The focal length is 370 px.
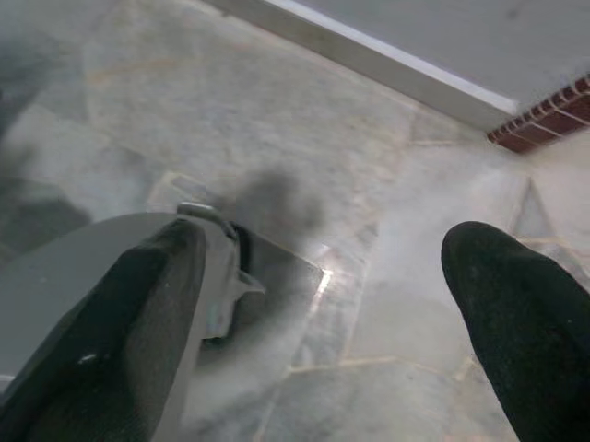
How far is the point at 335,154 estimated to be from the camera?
0.627 m

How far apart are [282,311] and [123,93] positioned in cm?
46.6

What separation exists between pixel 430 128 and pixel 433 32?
179 mm

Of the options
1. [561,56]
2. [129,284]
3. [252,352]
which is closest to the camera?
[129,284]

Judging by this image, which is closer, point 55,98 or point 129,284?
point 129,284

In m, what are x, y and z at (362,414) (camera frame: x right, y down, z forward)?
(0.112, 0.312, 0.599)

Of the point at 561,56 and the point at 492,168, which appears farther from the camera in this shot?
the point at 492,168

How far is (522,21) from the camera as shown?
1.304 ft

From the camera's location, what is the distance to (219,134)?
2.091ft

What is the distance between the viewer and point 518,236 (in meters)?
0.605

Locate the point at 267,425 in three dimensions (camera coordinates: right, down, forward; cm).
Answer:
(-4.0, 33.1, 60.2)

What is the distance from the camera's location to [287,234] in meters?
0.623

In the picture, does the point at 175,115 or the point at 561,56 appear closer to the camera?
the point at 561,56

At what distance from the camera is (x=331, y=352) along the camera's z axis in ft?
1.993

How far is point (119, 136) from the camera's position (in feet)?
2.117

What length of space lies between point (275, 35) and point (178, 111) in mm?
212

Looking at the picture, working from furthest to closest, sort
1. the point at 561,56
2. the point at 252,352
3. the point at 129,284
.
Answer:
1. the point at 252,352
2. the point at 561,56
3. the point at 129,284

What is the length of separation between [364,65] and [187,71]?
302mm

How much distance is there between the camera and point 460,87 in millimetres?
541

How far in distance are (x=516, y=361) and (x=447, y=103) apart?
23.60 inches

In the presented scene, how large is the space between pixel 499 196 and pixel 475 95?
0.577ft

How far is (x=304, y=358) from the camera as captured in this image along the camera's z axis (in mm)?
608

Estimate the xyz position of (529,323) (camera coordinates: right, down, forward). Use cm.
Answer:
(4.2, 1.8, 6.6)
